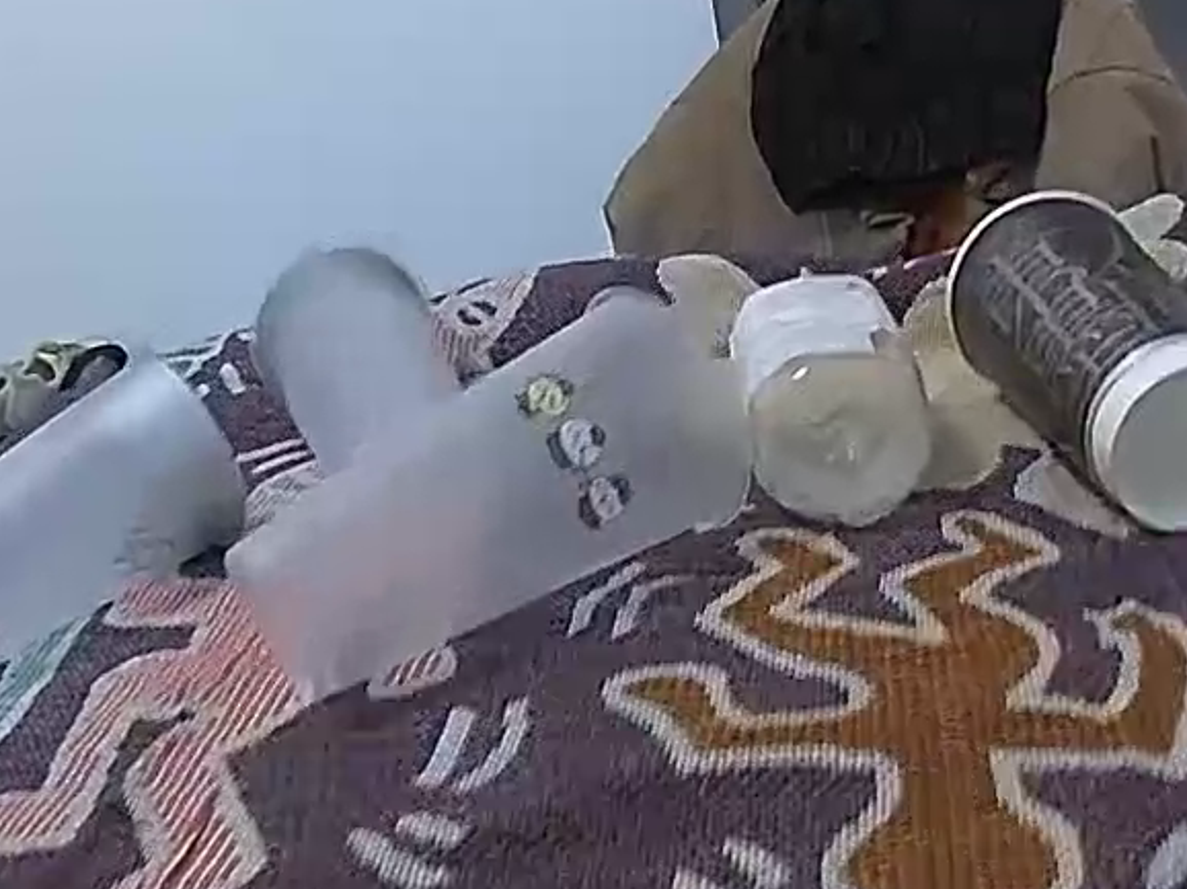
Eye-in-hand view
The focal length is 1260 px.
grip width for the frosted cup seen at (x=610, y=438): 65 millimetres
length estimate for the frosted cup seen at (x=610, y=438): 162 millimetres
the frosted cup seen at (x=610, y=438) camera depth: 377 millimetres
